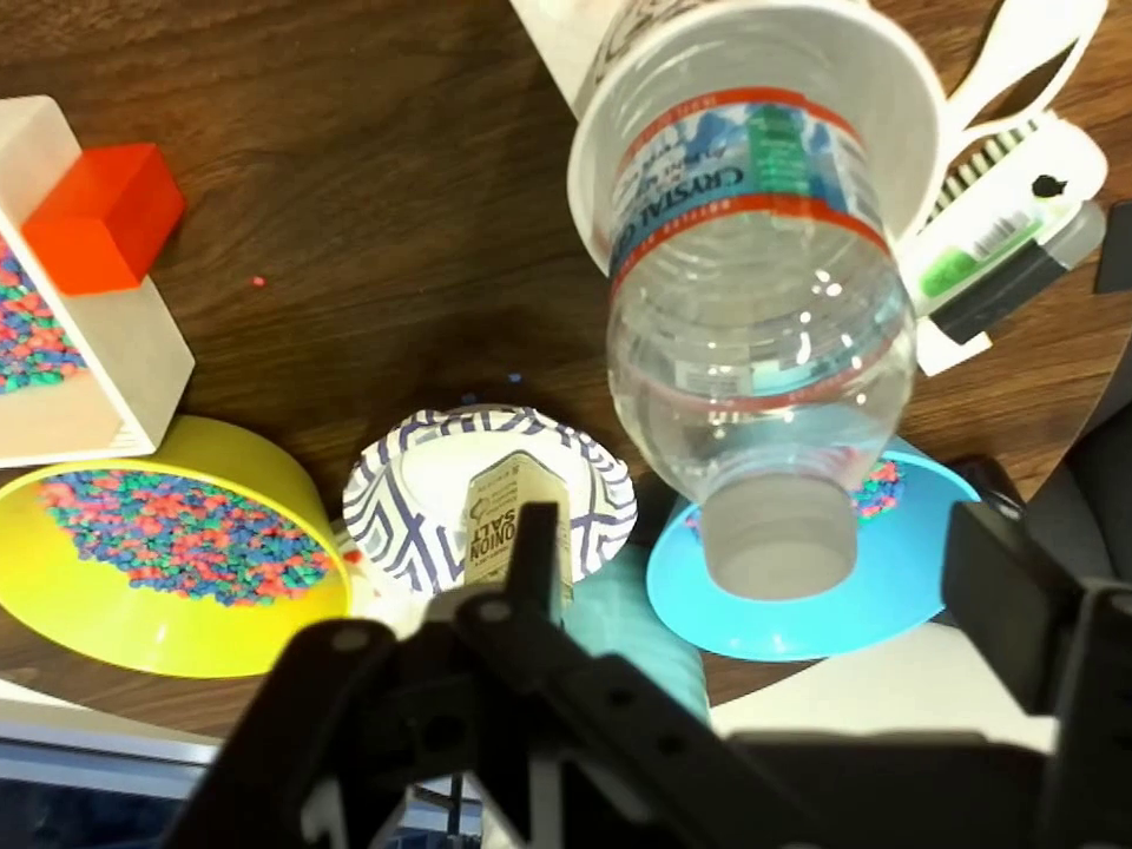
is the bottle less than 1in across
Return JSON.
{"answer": false}
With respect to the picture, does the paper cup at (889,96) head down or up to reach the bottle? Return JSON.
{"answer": "down"}
